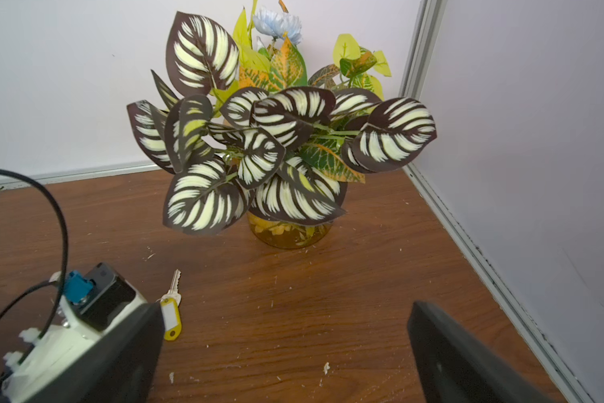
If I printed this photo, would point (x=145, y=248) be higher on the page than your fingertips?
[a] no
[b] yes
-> [b]
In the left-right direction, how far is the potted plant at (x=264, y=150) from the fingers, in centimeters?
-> Left 1.4 centimeters
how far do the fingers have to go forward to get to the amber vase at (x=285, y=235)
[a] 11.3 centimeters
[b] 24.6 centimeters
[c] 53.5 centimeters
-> [b]
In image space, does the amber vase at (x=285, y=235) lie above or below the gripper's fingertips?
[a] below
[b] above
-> [b]
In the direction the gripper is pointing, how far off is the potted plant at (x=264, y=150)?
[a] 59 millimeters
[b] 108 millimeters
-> [b]
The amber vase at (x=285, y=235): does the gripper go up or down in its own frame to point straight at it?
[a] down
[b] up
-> [a]
